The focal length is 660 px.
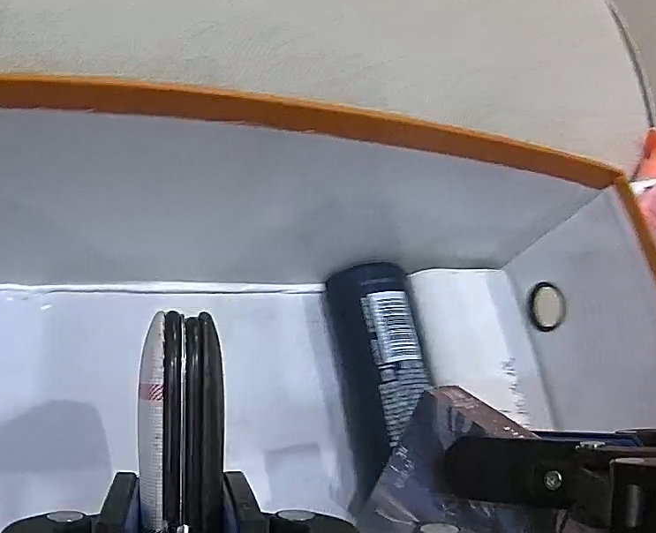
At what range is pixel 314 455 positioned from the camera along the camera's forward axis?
0.266m

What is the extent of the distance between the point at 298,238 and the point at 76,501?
135mm

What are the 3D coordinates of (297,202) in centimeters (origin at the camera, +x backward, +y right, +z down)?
(-24.8, -1.1, -2.4)

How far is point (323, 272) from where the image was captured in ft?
0.976

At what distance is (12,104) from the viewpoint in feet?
0.566

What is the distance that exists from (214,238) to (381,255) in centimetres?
8.0

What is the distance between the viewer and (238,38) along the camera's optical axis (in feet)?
1.029

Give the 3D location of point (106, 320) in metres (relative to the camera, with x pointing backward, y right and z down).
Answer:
(-0.262, -0.091, 0.022)

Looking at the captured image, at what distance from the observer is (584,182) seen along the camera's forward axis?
270 mm

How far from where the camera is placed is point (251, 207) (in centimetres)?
24.4

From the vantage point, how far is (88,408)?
0.792 feet

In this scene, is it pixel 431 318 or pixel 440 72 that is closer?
pixel 431 318

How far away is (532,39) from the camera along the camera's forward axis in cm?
43.1

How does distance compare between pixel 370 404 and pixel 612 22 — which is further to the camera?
pixel 612 22

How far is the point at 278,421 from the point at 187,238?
0.084m

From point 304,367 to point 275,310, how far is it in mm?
29

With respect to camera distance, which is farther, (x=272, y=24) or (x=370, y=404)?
(x=272, y=24)

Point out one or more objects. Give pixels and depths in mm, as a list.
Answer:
- flat black-and-plaid zip case [180,448]: 130 mm
